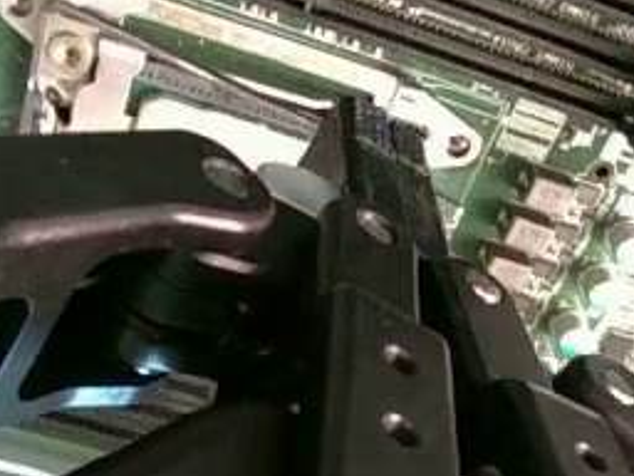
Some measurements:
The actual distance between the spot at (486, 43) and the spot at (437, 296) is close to 9.1cm.
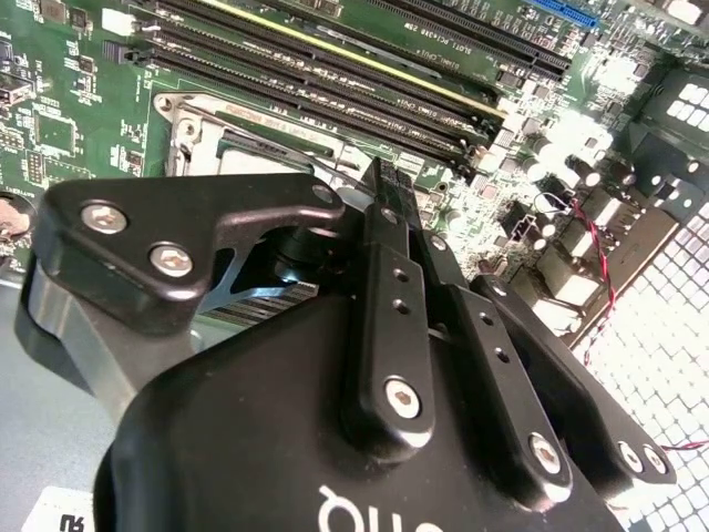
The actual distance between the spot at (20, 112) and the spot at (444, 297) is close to 20.1cm.
